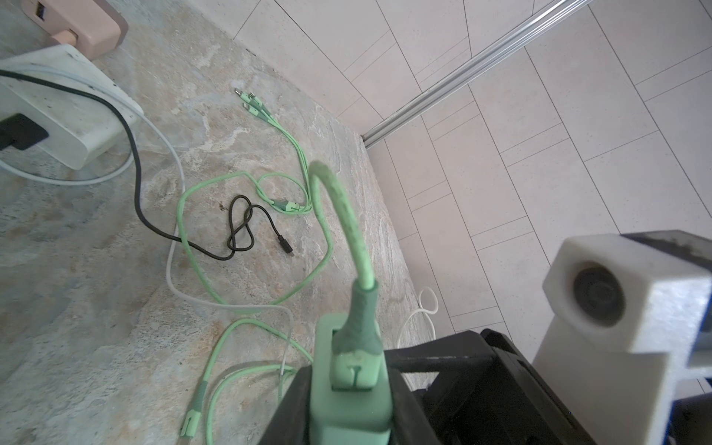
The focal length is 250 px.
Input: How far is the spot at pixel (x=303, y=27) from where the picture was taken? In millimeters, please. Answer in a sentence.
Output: It's 441 mm away.
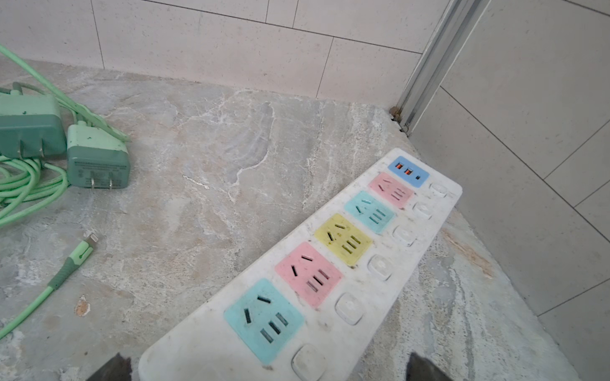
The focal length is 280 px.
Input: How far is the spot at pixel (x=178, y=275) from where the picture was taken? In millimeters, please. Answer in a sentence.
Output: It's 183 mm away.
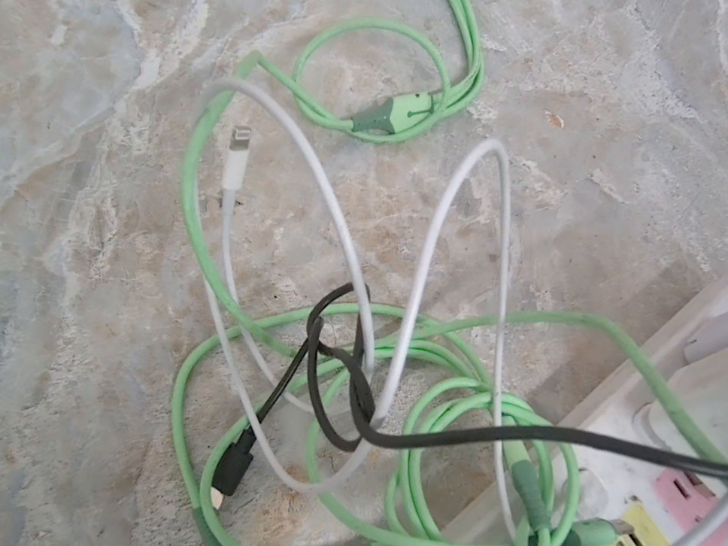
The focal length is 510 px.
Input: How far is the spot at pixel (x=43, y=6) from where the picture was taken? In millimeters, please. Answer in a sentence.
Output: It's 249 mm away.
